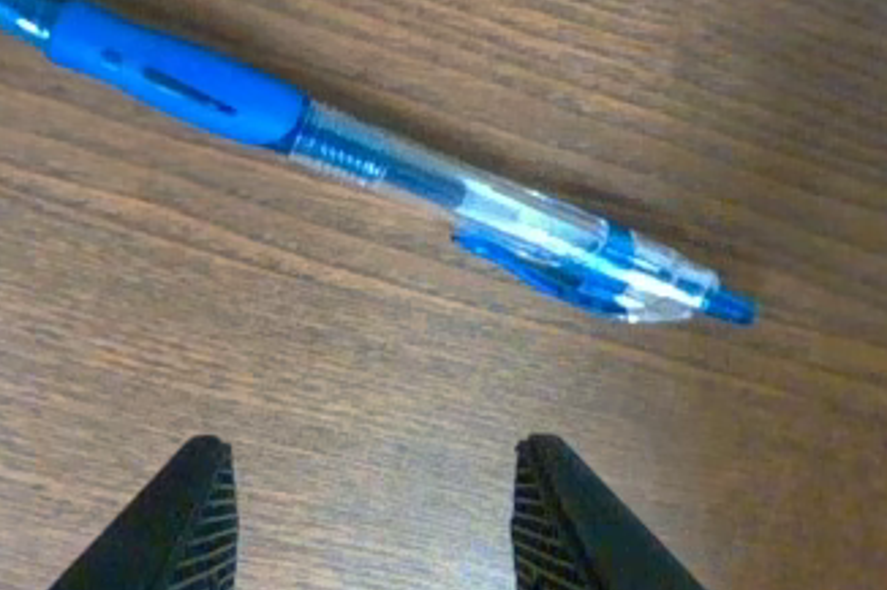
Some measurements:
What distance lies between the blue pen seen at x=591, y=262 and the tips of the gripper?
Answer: Approximately 7.0cm
